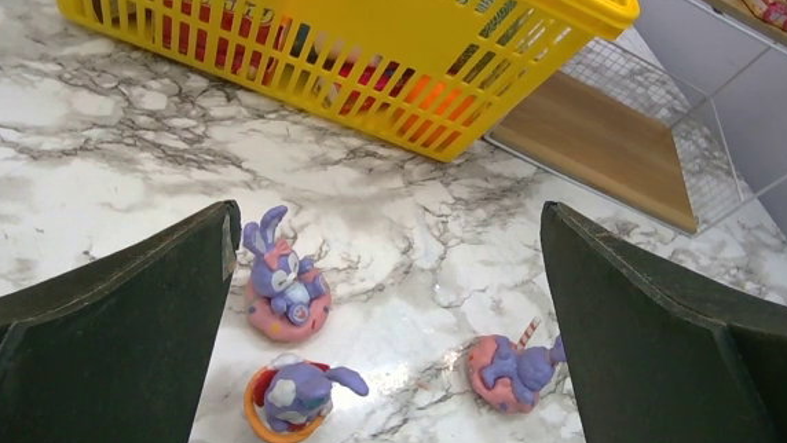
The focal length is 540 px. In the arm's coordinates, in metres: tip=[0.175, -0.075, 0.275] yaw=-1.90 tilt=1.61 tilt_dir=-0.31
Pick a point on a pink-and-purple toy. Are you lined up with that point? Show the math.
Pink-and-purple toy: at (289, 295)
Spot straight below the gripper: (226, 441)
Offset right in the image ≈ 0.019 m
Offset up in the image ≈ 0.088 m
Image right, in the arm's axes = (cos(yaw), sin(yaw)) = (cos(-1.90), sin(-1.90)) = (-0.323, -0.946)
Image up, in the arm's axes = (-sin(yaw), cos(yaw)) = (0.946, -0.323)
Move = offset right × image right + offset up × image up = 0.019 × (-0.323, -0.946) + 0.088 × (0.946, -0.323) = (0.077, -0.046) m
Target = tip + move = (0.175, -0.075) + (0.077, -0.046) = (0.252, -0.121) m
Length of the move = √(0.077² + (-0.046)²) = 0.090 m
Lined up (within 0.02 m)? 0.090 ≥ 0.02, so no
